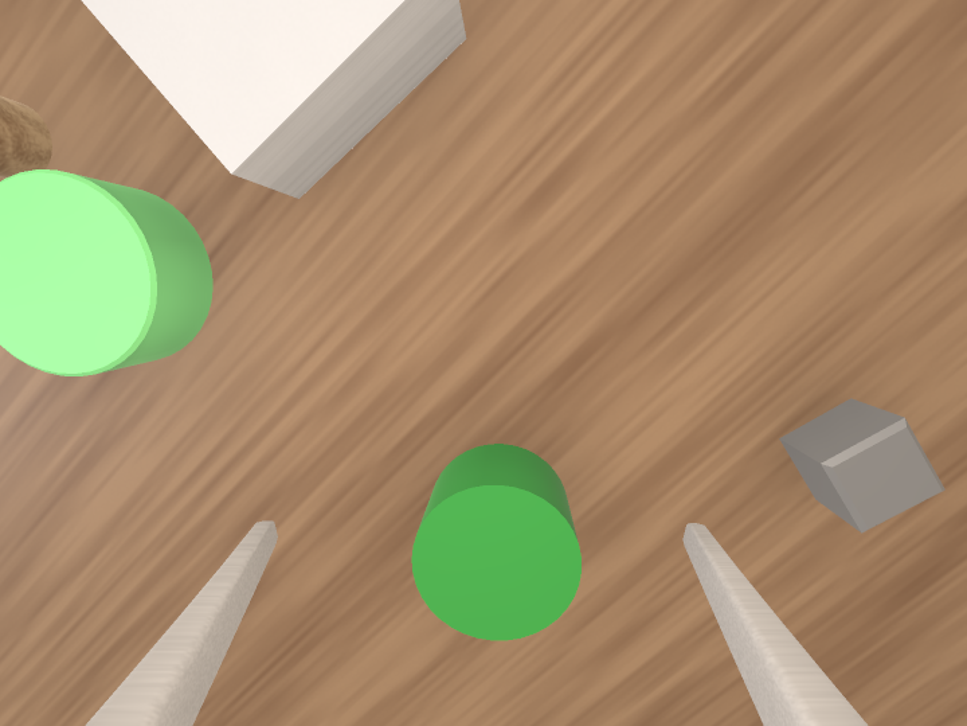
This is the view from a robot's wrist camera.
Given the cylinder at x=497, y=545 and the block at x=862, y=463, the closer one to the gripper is the cylinder.
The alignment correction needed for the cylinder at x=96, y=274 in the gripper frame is 87 millimetres left and 53 millimetres up.
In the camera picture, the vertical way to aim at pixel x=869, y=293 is up.
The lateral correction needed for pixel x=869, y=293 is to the right.
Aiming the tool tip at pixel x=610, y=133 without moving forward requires 32 millimetres right and 82 millimetres up.
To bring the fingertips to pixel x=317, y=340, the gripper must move 45 millimetres left, 31 millimetres up and 39 millimetres forward.
